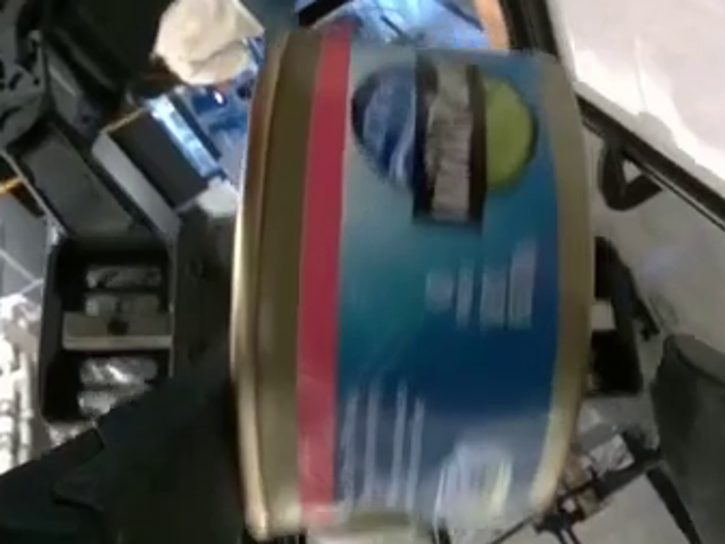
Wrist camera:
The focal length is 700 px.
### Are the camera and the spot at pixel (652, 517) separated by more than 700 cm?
No

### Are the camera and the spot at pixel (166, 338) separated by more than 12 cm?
Yes

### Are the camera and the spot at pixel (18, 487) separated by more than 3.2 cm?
Yes

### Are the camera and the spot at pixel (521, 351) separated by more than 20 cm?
No

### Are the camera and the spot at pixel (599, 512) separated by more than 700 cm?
No

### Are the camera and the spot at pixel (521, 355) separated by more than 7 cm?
Yes

